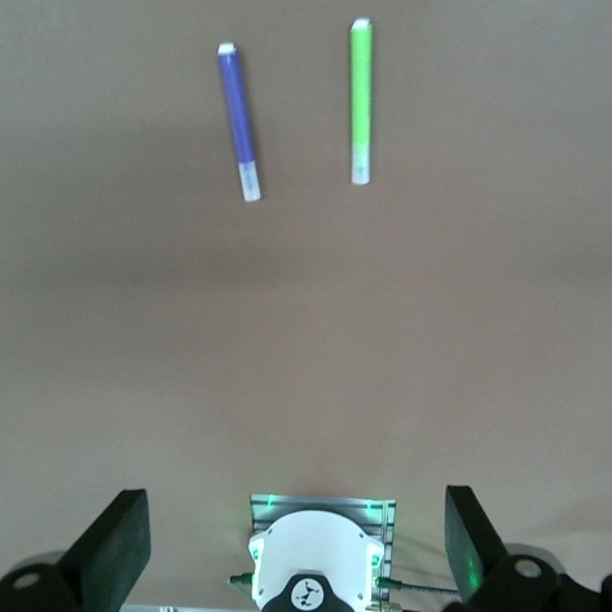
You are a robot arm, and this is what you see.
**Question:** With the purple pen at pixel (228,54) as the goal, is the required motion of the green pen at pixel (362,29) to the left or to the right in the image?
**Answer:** left

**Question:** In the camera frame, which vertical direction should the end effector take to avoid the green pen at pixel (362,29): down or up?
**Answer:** down

